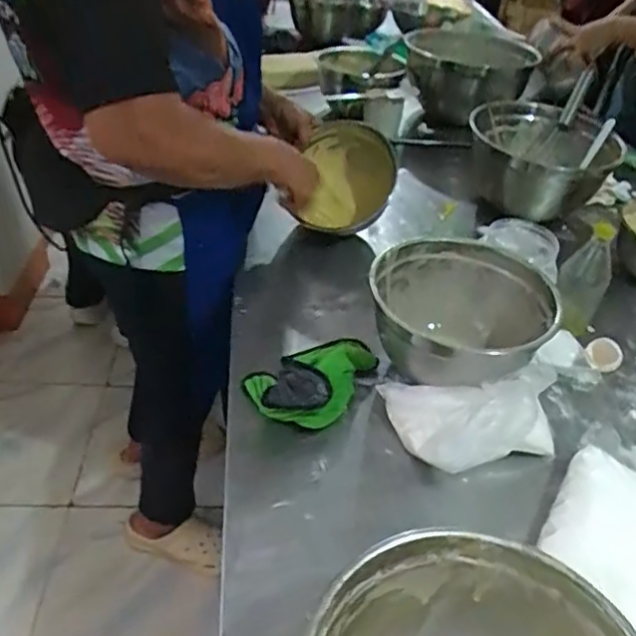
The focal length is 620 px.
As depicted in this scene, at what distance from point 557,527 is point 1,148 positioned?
101.9cm

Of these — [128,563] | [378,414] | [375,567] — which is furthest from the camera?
[128,563]

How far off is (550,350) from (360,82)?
0.792 meters

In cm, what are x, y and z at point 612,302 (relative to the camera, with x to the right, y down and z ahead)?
(48.9, -2.6, 103.1)

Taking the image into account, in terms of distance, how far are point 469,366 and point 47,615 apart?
3.657 ft

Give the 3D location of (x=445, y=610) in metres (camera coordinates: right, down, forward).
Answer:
(0.110, 0.254, 0.539)

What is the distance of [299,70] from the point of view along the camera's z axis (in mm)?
1489

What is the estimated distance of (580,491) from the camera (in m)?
0.651

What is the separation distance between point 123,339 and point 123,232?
1118mm

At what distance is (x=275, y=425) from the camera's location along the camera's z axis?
735mm

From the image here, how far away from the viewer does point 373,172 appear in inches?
49.25

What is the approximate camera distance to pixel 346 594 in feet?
1.571

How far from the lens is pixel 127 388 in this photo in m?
1.807

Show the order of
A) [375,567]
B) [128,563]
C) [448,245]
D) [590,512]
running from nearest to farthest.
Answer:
1. [375,567]
2. [590,512]
3. [448,245]
4. [128,563]

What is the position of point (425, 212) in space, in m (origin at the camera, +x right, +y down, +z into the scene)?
(0.217, -0.213, 1.256)

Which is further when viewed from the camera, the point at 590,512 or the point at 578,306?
the point at 578,306

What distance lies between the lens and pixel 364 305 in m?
0.958

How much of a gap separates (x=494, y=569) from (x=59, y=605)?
44.90 inches

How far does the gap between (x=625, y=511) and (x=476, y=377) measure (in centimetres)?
20.6

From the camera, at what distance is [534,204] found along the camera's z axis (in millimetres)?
1118

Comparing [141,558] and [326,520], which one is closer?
[326,520]

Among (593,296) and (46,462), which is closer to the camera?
(593,296)

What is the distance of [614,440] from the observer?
0.719 meters
